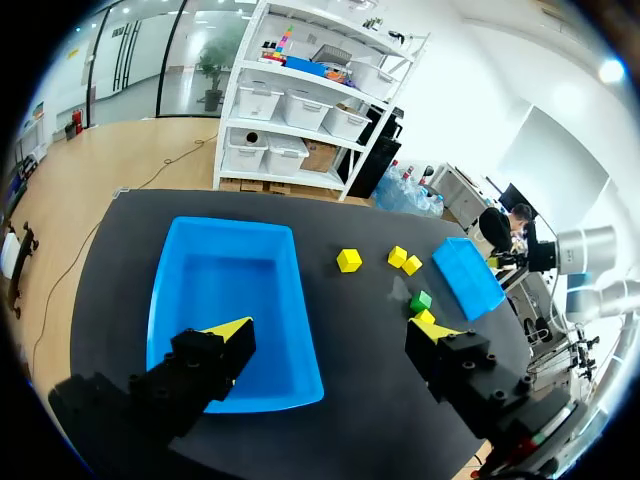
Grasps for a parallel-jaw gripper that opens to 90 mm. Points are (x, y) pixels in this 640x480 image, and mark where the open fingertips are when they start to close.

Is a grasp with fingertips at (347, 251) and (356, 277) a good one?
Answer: Yes

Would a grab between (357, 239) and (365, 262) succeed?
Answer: No

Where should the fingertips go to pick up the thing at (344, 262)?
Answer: [[333, 253], [360, 273]]

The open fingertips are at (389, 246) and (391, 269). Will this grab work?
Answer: Yes

